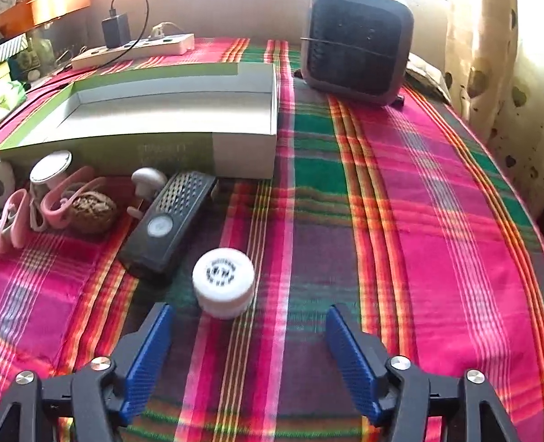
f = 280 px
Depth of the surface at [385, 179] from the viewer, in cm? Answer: 19.9 centimetres.
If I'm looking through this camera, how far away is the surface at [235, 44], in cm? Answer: 45.0 centimetres.
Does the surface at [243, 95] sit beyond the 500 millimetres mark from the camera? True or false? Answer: False.
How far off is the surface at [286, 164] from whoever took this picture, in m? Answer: 0.199 metres.
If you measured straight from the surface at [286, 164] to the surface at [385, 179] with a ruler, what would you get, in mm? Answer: 76 millimetres.
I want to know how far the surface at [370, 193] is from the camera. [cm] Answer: 18.7 centimetres.
